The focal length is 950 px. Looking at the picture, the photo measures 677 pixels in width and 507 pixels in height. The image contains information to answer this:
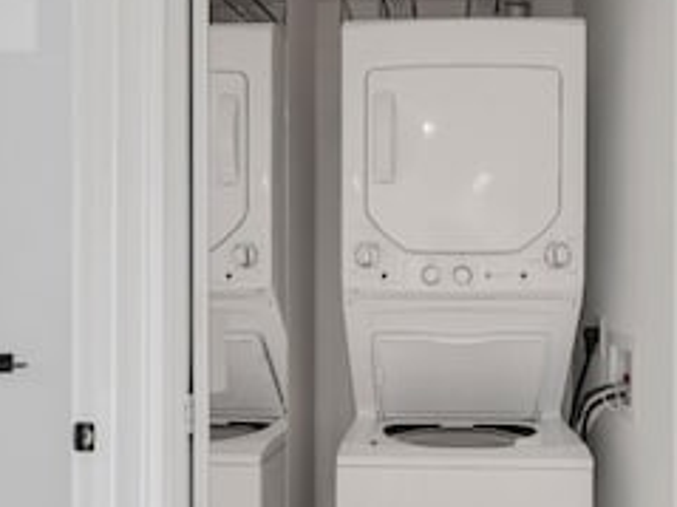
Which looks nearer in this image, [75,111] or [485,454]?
[75,111]

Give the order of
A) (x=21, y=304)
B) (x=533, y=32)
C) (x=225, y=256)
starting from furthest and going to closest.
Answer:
(x=533, y=32)
(x=21, y=304)
(x=225, y=256)

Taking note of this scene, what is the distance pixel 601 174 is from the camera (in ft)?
8.52

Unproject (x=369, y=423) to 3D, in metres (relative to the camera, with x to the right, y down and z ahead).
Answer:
(0.09, 0.46, 2.56)

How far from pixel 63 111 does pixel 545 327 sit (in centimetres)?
129

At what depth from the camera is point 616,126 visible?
2.41 metres

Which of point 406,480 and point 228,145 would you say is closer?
point 228,145

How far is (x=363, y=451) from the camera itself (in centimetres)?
220

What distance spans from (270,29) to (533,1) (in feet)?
4.59

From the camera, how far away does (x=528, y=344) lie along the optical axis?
8.12ft

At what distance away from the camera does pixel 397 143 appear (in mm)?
2414

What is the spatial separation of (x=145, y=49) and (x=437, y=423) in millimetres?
1358

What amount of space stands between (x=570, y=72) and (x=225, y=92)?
1.07 metres

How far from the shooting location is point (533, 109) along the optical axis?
237cm

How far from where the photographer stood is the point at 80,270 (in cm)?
170

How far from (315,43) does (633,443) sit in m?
1.63

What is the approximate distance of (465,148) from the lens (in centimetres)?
239

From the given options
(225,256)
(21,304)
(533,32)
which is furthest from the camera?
(533,32)

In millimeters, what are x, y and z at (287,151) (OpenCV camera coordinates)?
(-116, -243, 2286)

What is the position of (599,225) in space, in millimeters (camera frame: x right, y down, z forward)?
(742, -80, 2642)

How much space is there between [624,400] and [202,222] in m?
1.30

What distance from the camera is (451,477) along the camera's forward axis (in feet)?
7.04

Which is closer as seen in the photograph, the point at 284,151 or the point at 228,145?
the point at 228,145
